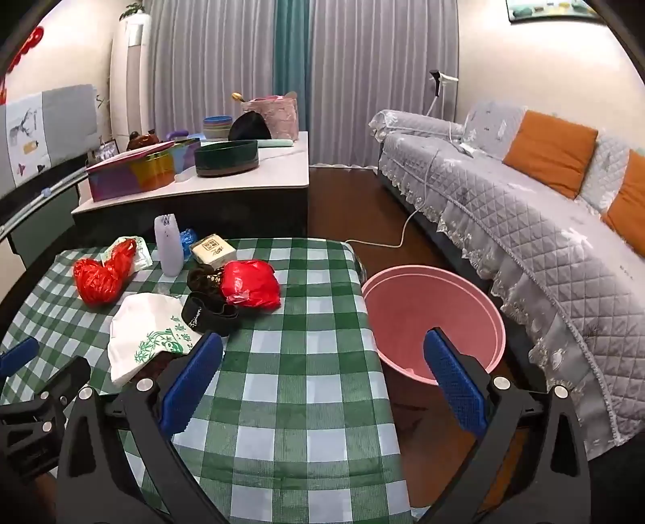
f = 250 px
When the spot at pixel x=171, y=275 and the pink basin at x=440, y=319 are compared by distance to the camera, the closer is the spot at pixel x=171, y=275.
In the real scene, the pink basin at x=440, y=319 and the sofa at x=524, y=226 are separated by 32.7 cm, point to point.
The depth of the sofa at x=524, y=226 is 45.1 cm.
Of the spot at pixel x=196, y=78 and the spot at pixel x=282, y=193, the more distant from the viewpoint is the spot at pixel x=196, y=78.
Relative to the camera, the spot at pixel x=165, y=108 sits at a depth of 165.7 cm.
